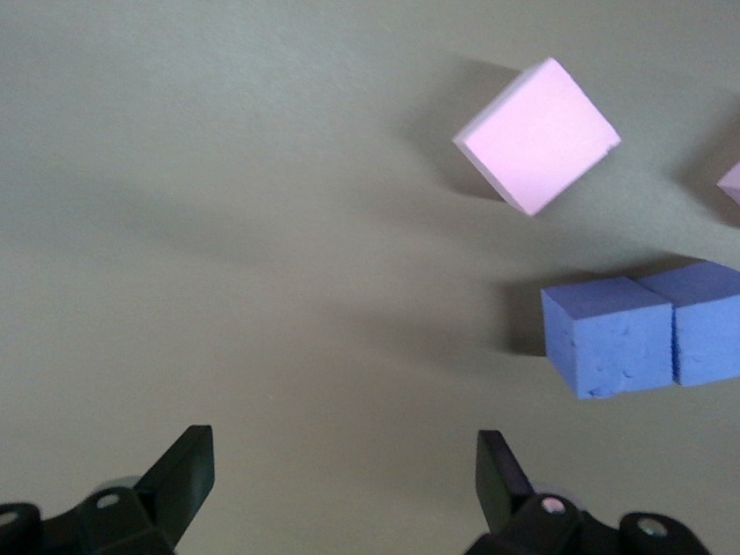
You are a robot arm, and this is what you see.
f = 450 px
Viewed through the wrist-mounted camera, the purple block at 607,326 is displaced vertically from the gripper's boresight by 0.9 in up.
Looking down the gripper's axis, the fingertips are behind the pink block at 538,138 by 3.8 in.
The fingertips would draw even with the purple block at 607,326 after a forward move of 4.7 in.
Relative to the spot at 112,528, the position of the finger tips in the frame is higher.
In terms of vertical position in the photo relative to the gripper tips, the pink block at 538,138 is further up.
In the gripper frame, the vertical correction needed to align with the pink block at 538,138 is 5.3 in up.
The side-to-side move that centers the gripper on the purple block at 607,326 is 6.2 in right.
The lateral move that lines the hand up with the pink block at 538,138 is 4.0 in right.
